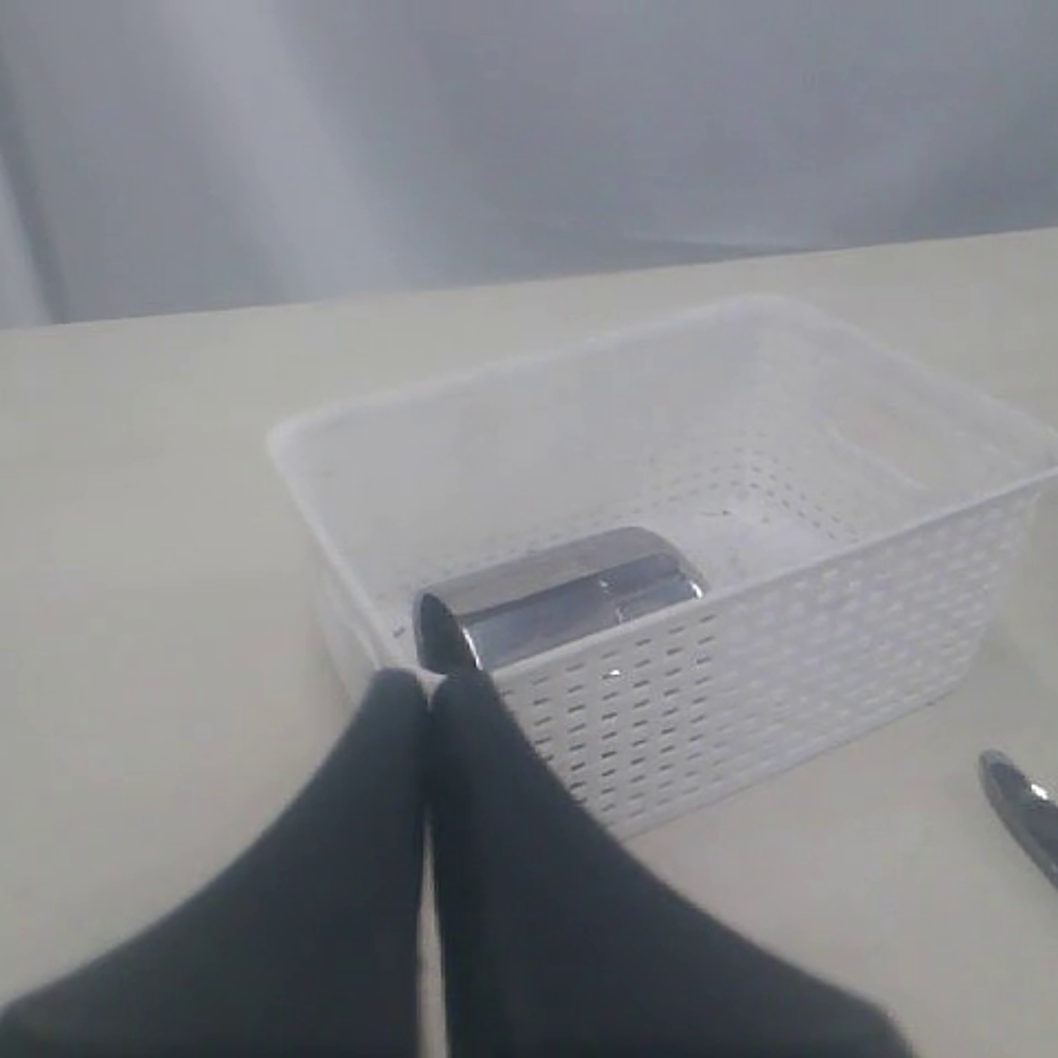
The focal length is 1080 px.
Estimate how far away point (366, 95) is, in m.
0.714
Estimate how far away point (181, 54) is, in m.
0.668
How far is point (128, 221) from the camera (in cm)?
72.1
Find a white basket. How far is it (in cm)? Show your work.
Position in the image: (849, 494)
Edge pixels: (638, 330), (758, 777)
Size in pixels = sqrt((758 - 638)^2 + (777 - 330)^2) = 463 px
Actual size ≈ 16.8 cm
Distance from the camera = focal length * actual size / size in pixels = 1080 * 16.8 / 463 = 39.2 cm
